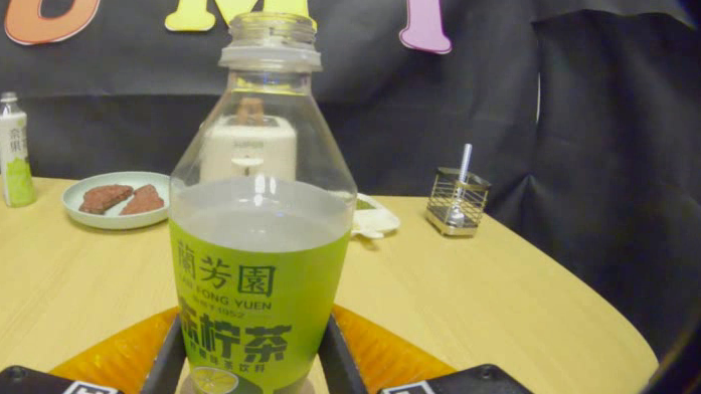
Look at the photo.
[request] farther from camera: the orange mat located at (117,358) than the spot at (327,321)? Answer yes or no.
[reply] no
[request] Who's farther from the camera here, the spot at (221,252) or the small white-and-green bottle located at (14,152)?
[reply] the small white-and-green bottle located at (14,152)
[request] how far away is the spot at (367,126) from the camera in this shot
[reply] 74.8 centimetres
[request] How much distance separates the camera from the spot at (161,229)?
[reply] 36.9 centimetres
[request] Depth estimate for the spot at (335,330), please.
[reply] 12.2 centimetres
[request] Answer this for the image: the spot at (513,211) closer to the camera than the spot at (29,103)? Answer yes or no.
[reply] no
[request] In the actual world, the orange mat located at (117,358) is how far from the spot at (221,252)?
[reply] 6.3 centimetres
